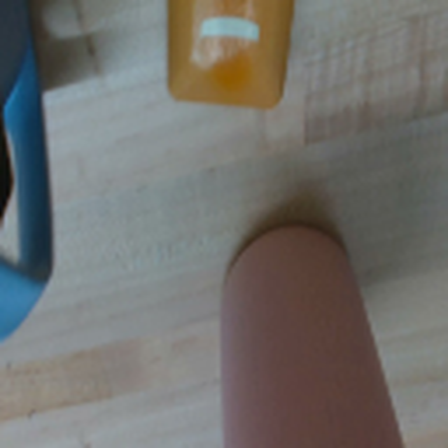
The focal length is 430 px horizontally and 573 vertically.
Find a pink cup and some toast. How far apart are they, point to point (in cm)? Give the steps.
Pink cup: at (313, 341), depth ≈ 16.2 cm
Toast: at (229, 50), depth ≈ 14.5 cm
Gap across the image ≈ 8.3 cm
Depth gap = 16.2 - 14.5 = 1.7 cm
Straight-line distance = sqrt(gap across the image^2 + depth gap^2) = sqrt(8.3^2 + 1.7^2) = 8.5 cm
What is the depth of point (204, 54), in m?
0.146
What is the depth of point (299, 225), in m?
0.204
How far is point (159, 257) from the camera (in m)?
0.212
